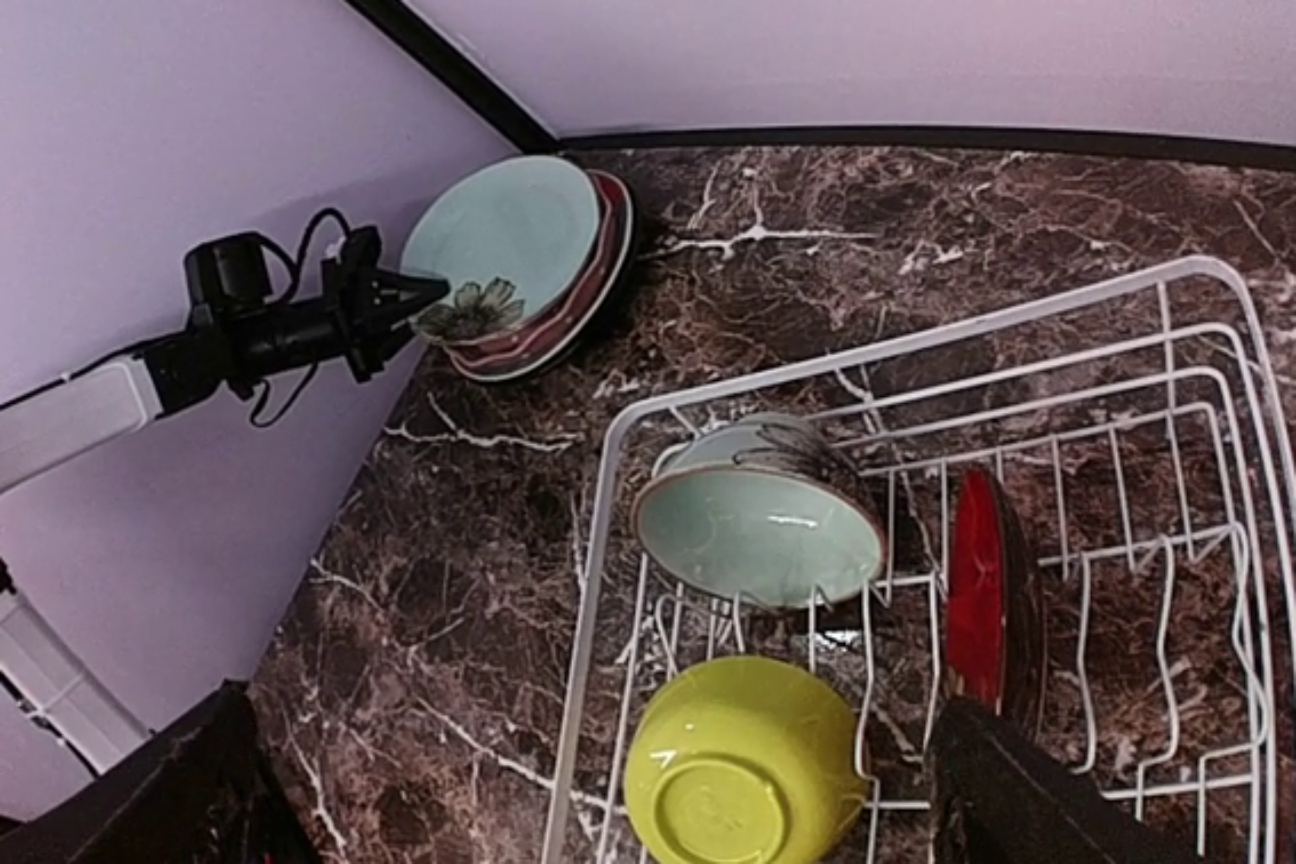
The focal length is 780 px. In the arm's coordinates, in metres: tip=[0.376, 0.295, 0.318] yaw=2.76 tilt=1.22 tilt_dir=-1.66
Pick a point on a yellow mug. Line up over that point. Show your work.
Yellow mug: pixel (741, 785)
Going straight down, the gripper lands at: (1012, 796)
Gap right in the image ≈ -0.086 m
Gap up in the image ≈ 0.019 m
Image right, in the arm's axes = (cos(yaw), sin(yaw)) = (cos(2.76), sin(2.76)) = (-0.928, 0.372)
Image up, in the arm's axes = (-sin(yaw), cos(yaw)) = (-0.372, -0.928)
Move = gap right * image right + gap up * image up = -0.086 * (-0.928, 0.372) + 0.019 * (-0.372, -0.928) = (0.073, -0.050) m
Target = tip + move = (0.376, 0.295) + (0.073, -0.050) = (0.449, 0.245) m
Length of the move = sqrt(0.073^2 + (-0.050)^2) = 0.088 m
Lined up before moving (within 0.02 m)? 0.088 >= 0.02, so no
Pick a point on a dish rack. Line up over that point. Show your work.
Dish rack: pixel (1118, 398)
Going straight down, the gripper lands at: (1012, 796)
Gap right in the image ≈ 0.102 m
Gap up in the image ≈ 0.175 m
Image right, in the arm's axes = (cos(yaw), sin(yaw)) = (cos(2.76), sin(2.76)) = (-0.928, 0.372)
Image up, in the arm's axes = (-sin(yaw), cos(yaw)) = (-0.372, -0.928)
Move = gap right * image right + gap up * image up = 0.102 * (-0.928, 0.372) + 0.175 * (-0.372, -0.928) = (-0.160, -0.124) m
Target = tip + move = (0.376, 0.295) + (-0.160, -0.124) = (0.216, 0.171) m
Length of the move = sqrt((-0.160)^2 + (-0.124)^2) = 0.202 m
Lined up before moving (within 0.02 m)? 0.202 >= 0.02, so no
